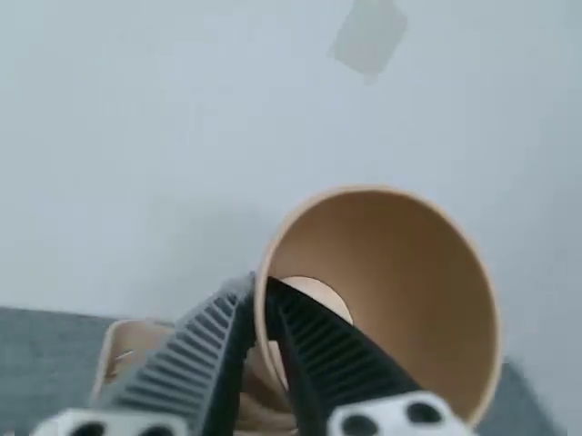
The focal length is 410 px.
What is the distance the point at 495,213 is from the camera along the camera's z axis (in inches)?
20.88

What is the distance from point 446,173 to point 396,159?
0.072 m

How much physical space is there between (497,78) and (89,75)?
1.258 feet

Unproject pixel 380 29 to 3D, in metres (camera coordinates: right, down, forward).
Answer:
(0.081, -0.168, 0.365)

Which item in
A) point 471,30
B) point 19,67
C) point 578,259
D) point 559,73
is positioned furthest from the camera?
point 578,259

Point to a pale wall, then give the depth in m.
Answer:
(183,136), 0.372 m

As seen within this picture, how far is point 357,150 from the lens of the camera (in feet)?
1.397

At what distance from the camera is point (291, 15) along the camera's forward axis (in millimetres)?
342

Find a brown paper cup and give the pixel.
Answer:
(391, 282)

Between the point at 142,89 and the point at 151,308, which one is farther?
the point at 151,308

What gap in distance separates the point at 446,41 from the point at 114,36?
288 mm

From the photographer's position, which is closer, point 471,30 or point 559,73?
point 471,30

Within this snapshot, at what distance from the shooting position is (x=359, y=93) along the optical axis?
39.2cm

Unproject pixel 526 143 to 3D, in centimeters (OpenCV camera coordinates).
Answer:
(27.6, -8.9, 48.1)

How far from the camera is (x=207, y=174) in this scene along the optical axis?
399 mm

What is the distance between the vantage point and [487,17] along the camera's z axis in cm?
38.3

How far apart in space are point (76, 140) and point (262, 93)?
16.5 centimetres

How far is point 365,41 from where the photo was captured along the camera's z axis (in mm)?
368

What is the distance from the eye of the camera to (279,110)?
381 mm
